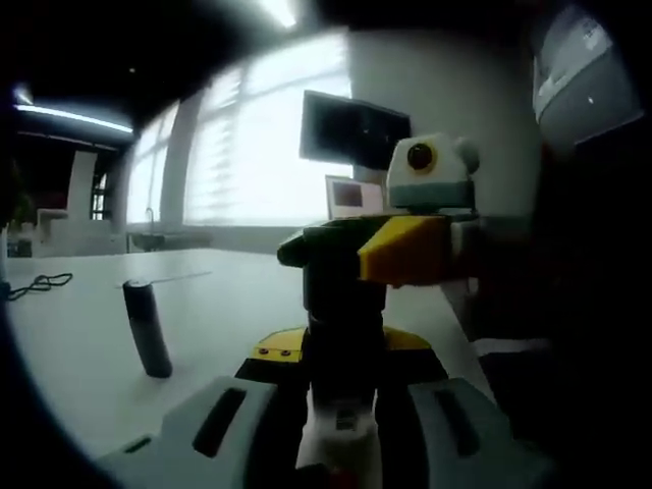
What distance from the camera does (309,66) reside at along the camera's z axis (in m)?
1.350

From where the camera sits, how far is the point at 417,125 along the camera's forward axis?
1114mm

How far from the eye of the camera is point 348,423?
0.278 ft

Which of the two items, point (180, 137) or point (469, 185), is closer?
point (469, 185)

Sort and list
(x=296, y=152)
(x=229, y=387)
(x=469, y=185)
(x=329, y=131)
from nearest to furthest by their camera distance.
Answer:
(x=229, y=387), (x=469, y=185), (x=329, y=131), (x=296, y=152)

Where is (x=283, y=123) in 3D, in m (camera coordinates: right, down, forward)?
(-0.376, -0.853, 1.418)

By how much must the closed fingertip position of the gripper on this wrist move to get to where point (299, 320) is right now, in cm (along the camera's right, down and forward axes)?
(-4.6, 6.4, 15.9)

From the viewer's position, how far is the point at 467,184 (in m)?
0.150

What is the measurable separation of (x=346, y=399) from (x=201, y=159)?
2235 mm

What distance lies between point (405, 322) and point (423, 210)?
0.602 feet

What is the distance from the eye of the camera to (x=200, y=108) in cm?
174.1

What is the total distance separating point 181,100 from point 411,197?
128.16 inches

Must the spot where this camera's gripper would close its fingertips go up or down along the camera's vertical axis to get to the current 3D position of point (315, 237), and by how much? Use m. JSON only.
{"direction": "up", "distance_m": 0.051}

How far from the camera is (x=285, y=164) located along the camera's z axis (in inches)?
55.75

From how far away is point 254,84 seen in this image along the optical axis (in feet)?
4.966

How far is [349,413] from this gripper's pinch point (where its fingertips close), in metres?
0.057

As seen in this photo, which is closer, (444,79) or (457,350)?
(457,350)

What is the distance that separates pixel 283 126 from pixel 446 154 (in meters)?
1.543

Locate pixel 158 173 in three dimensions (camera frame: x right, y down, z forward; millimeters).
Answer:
(-2245, -827, 1986)

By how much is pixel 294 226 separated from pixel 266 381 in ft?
4.500

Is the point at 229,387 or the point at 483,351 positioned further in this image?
the point at 483,351

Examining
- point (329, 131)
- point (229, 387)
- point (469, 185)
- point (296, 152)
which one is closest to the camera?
point (229, 387)

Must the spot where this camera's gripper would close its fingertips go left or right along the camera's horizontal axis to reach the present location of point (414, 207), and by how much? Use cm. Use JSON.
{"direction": "right", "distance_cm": 7.2}

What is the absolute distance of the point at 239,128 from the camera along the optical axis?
1.550m

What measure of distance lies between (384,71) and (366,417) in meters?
1.701

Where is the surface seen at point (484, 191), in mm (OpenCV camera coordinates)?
(858, -271, 997)

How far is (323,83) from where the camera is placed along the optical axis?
131.5 cm
